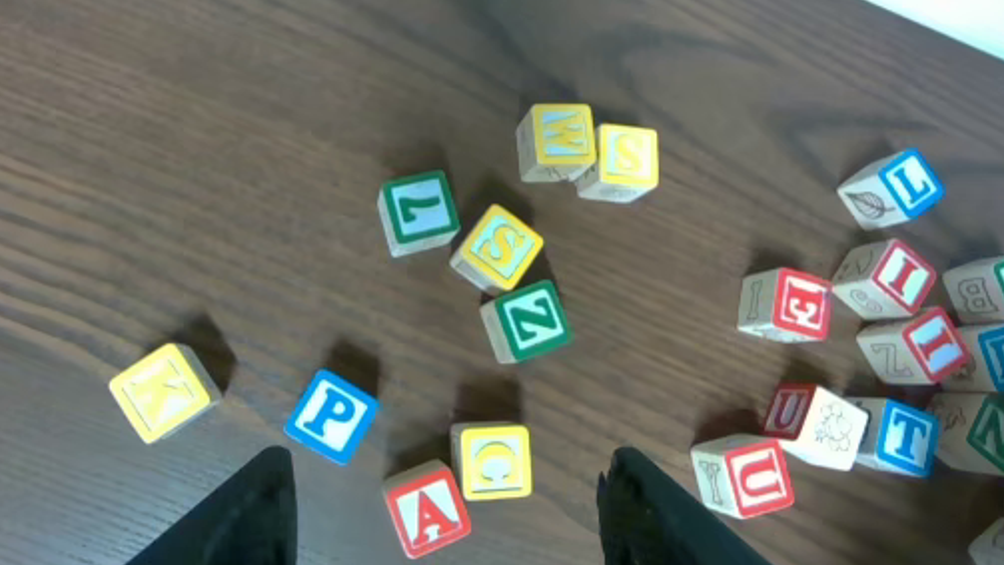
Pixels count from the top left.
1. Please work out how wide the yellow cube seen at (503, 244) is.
The span of the yellow cube seen at (503, 244) from edge to edge is 31 millimetres.
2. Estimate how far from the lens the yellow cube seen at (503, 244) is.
The yellow cube seen at (503, 244) sits 297 millimetres from the camera.
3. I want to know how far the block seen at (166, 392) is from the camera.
Looking through the camera, the block seen at (166, 392) is about 262 millimetres away.
